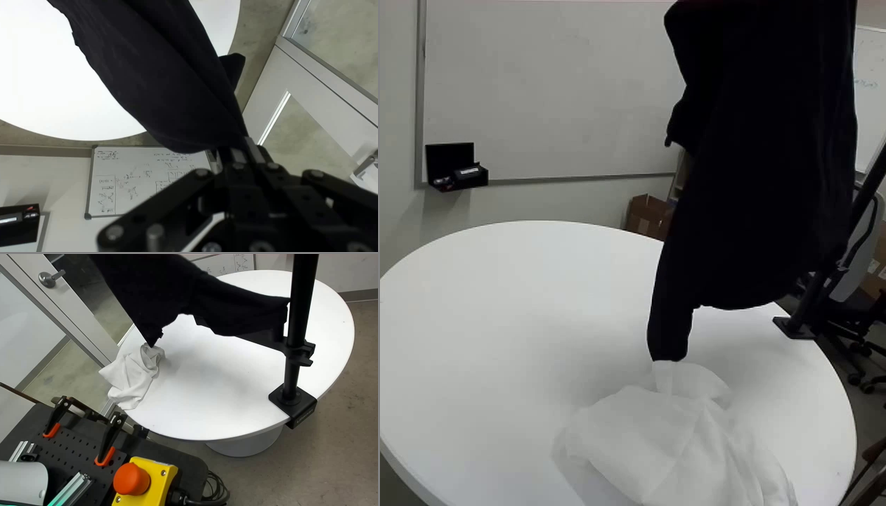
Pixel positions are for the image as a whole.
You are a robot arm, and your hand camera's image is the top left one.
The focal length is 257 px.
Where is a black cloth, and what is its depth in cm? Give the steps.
Location: (164, 77)
Edges: (111, 93), (206, 33)
Size in the image = √((206 − 111)² + (93 − 33)²) = 112 px
True size ≈ 7.6 cm
Depth = focal length × true size / size in the image = 257 × 7.6 / 112 = 17.4 cm
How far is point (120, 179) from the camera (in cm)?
178.7
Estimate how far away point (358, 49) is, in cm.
176.4
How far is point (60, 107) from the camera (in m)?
0.856
